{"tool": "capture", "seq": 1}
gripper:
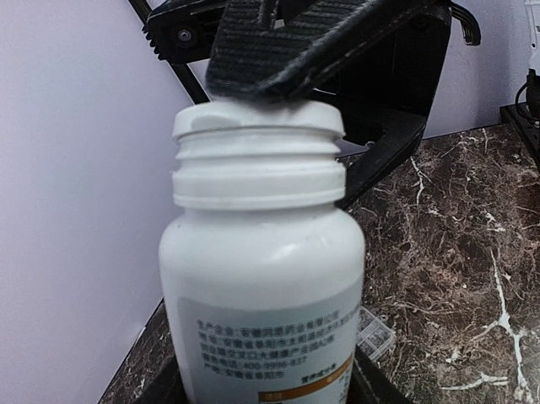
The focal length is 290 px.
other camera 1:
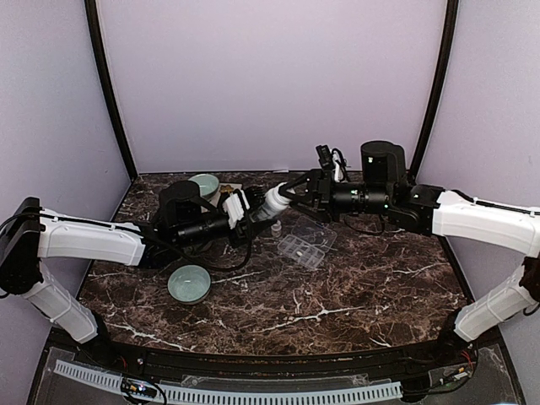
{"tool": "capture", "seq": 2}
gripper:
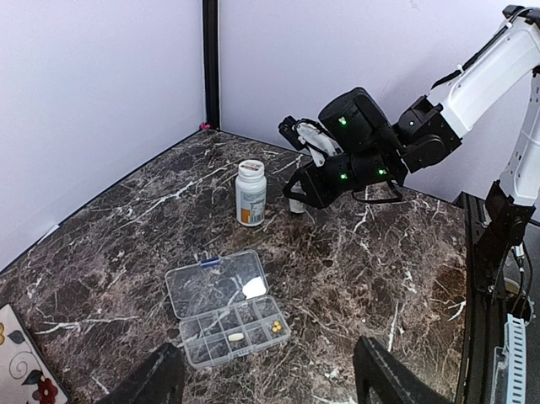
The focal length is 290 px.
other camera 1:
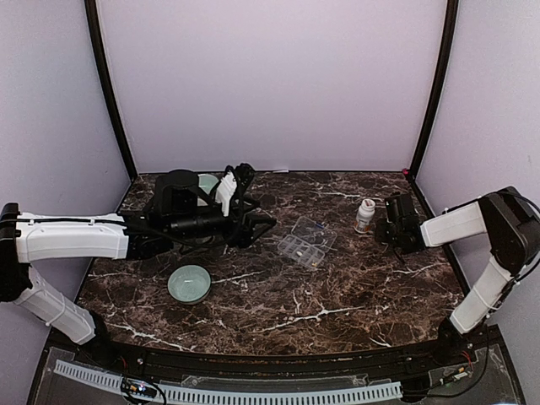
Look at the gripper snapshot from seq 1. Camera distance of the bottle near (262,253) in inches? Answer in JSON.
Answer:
{"value_in": 2}
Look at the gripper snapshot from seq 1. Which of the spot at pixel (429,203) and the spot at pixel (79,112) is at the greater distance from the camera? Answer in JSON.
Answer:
{"value": "spot at pixel (79,112)"}
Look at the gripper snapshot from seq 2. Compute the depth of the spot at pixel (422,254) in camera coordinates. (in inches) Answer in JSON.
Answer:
{"value_in": 17}
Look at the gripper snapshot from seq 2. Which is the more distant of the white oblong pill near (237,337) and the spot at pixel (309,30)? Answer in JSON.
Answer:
{"value": "spot at pixel (309,30)"}
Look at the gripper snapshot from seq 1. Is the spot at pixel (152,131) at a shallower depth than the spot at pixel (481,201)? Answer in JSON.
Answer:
{"value": false}
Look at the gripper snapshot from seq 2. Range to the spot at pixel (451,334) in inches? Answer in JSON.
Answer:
{"value_in": 13}
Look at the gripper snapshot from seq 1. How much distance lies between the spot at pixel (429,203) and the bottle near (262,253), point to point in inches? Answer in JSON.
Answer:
{"value_in": 17}
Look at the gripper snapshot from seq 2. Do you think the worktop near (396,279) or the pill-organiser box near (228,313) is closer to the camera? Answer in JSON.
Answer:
{"value": "pill-organiser box"}
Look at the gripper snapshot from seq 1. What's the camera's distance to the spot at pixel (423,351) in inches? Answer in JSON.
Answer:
{"value_in": 10}
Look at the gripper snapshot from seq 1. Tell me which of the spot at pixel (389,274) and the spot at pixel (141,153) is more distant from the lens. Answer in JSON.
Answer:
{"value": "spot at pixel (141,153)"}
